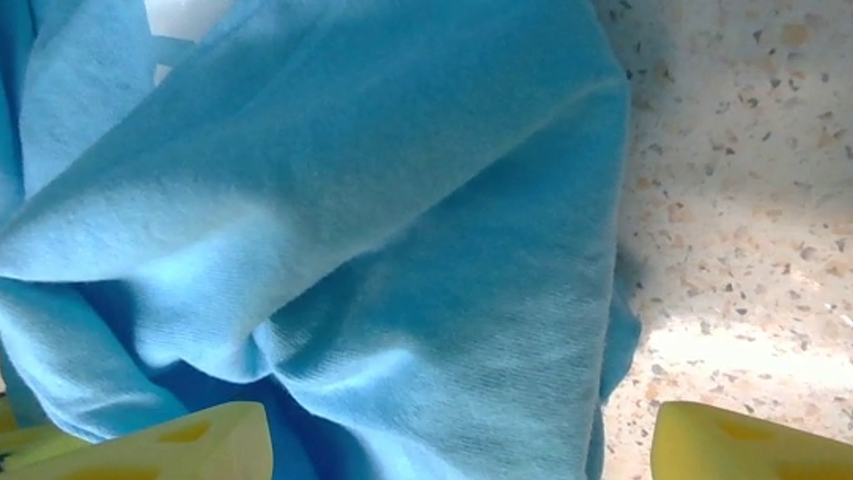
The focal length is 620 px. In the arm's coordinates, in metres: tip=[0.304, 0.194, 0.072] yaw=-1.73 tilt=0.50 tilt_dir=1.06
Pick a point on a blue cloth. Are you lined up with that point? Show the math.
Blue cloth: pixel (345, 227)
Where the gripper would land: (499, 380)
Gap right in the picture ≈ -0.026 m
Gap up in the picture ≈ 0.025 m
Picture right, in the arm's axes = (cos(yaw), sin(yaw)) = (cos(-1.73), sin(-1.73)) = (-0.159, -0.987)
Picture up, in the arm's axes = (-sin(yaw), cos(yaw)) = (0.987, -0.159)
Move = gap right × picture right + gap up × picture up = -0.026 × (-0.159, -0.987) + 0.025 × (0.987, -0.159) = (0.029, 0.022) m
Target = tip + move = (0.304, 0.194) + (0.029, 0.022) = (0.333, 0.216) m
Distance to move = √(0.029² + 0.022²) = 0.036 m
Lined up (within 0.02 m)? 0.036 ≥ 0.02, so no
